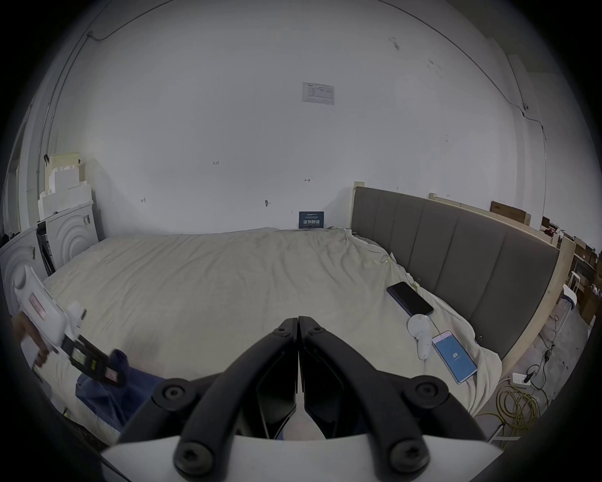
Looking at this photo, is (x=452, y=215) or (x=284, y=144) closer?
(x=452, y=215)

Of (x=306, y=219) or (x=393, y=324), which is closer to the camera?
(x=393, y=324)

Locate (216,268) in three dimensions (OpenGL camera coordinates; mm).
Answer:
(-337, -107, -651)

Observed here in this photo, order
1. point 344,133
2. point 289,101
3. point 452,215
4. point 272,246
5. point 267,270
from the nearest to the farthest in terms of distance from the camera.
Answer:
point 452,215 < point 267,270 < point 272,246 < point 289,101 < point 344,133

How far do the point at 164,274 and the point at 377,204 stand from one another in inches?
40.30

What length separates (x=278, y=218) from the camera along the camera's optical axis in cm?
121.2

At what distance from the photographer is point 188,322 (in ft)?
1.254

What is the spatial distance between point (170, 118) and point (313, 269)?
4.512ft

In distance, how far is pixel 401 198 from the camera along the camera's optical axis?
2.166 ft

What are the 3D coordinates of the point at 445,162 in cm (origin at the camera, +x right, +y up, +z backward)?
(138.8, 76.2, -123.7)

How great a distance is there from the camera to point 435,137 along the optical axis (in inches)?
44.91

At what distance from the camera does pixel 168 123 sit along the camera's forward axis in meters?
0.835

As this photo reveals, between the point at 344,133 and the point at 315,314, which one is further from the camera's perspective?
the point at 344,133

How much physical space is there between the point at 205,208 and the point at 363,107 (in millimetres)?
1341

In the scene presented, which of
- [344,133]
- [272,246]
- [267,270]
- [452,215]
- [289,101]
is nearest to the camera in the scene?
[452,215]

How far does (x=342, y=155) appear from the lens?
1.126m

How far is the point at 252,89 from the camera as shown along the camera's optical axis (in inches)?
34.35

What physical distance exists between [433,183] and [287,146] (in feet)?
4.385

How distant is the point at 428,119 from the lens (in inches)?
42.17

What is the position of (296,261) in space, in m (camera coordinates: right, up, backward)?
(-0.020, -0.081, -0.731)

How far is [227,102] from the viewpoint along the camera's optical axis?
34.49 inches

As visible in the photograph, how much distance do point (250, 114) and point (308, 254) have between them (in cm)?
96.4

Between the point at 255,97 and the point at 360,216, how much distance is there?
3.416 feet
